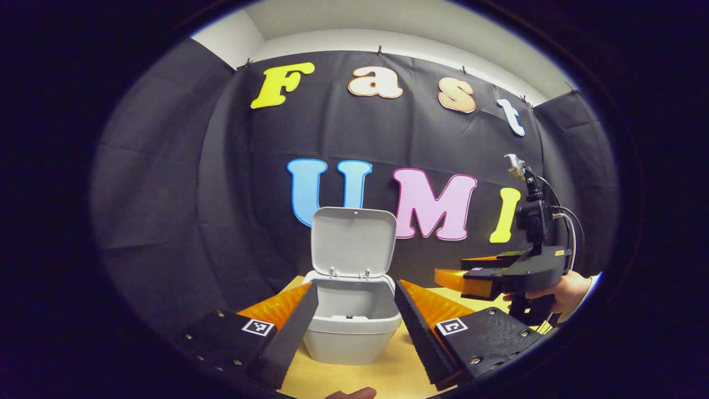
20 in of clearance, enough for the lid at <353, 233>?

yes

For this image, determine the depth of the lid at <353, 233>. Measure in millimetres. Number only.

395

